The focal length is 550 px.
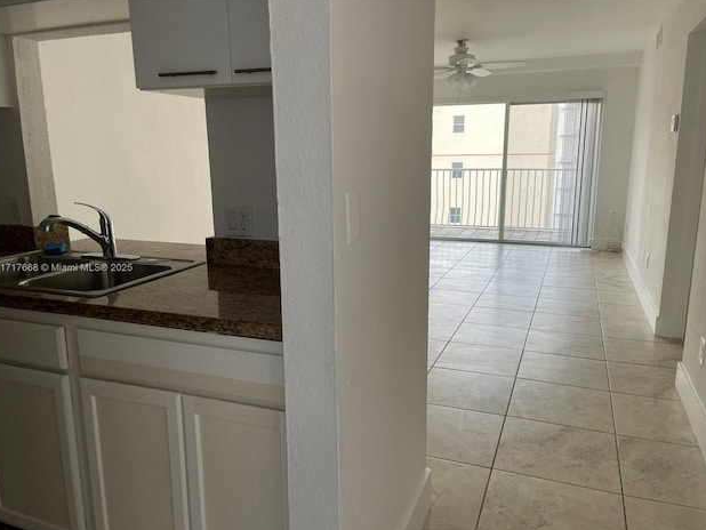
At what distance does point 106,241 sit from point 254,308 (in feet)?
3.45

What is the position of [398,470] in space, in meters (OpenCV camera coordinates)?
(0.14, 0.63, 1.66)

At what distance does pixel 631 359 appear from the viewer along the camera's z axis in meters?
3.34

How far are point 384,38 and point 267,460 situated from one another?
107 centimetres

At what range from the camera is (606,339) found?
369cm

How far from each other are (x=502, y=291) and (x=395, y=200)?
12.3ft

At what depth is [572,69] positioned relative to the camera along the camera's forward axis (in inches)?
268

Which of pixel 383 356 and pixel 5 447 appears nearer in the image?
pixel 383 356

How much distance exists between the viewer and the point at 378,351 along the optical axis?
4.55 feet

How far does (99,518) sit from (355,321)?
110cm

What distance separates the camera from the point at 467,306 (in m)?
4.48

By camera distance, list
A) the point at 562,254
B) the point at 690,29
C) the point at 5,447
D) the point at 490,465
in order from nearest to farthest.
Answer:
the point at 5,447 → the point at 490,465 → the point at 690,29 → the point at 562,254

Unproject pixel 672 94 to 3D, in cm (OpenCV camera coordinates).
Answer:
(230, -123, 393)

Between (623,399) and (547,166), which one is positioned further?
(547,166)

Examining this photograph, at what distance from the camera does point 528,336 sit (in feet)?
12.4

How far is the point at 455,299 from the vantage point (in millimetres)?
4688

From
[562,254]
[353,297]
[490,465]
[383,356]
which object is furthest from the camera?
[562,254]

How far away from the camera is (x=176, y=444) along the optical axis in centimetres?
148

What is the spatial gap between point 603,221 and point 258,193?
6.19 metres

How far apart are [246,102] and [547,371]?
2271 mm

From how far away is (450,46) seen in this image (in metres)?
5.86

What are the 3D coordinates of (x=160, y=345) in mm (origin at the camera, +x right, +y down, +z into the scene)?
(-514, 215, 1455)

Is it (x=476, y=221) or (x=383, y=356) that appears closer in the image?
(x=383, y=356)
